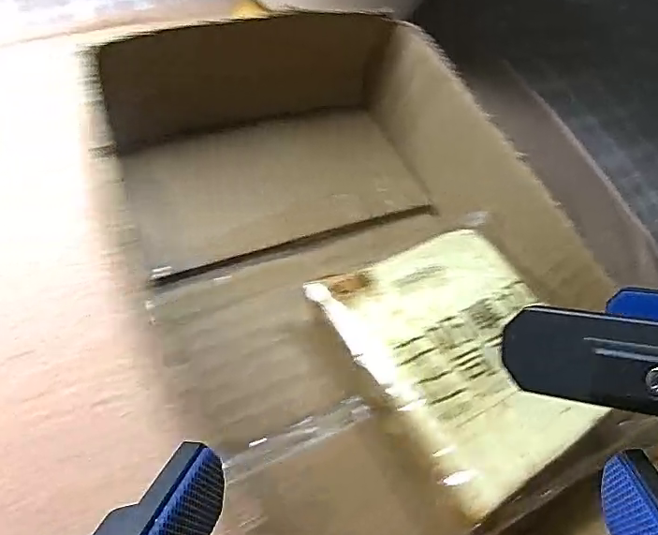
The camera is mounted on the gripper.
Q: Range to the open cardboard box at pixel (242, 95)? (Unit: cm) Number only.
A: 29.2
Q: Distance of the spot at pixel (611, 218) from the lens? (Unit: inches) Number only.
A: 13.8
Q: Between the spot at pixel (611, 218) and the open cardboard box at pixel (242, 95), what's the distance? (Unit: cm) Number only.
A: 24.7
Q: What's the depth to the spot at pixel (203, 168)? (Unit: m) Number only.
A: 0.278
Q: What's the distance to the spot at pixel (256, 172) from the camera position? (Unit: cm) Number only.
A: 28.6
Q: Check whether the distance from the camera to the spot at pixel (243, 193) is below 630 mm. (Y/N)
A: Y.
